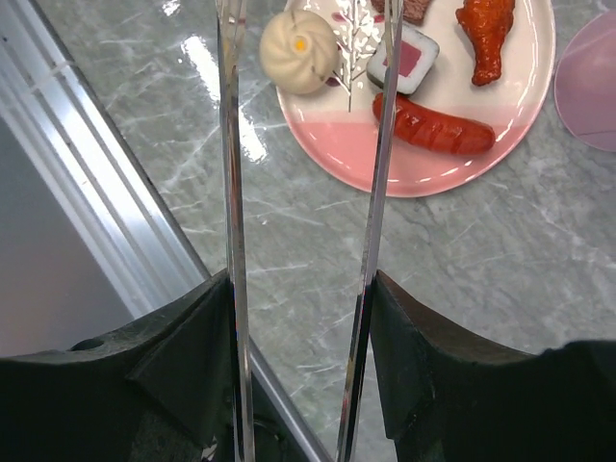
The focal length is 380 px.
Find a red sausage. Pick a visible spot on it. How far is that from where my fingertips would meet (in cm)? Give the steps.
Where the fingertips would meet: at (301, 276), depth ≈ 14.9 cm
Red sausage: at (433, 126), depth ≈ 27.6 cm
Ahead = object depth − fingertip depth = 27.6 − 14.9 = 12.7 cm
Right of the fingertips ≈ 9.2 cm
Down from the fingertips ≈ -9.3 cm
Total distance = √(ahead² + right² + down²) = √(12.7² + 9.2² + (-9.3)²) = 18.2 cm
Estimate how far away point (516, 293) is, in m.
0.322
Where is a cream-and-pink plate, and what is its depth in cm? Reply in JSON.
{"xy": [416, 171], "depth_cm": 30.7}
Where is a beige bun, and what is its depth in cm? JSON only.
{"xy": [299, 39], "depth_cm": 26.9}
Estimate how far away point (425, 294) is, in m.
0.334
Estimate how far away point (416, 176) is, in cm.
30.8
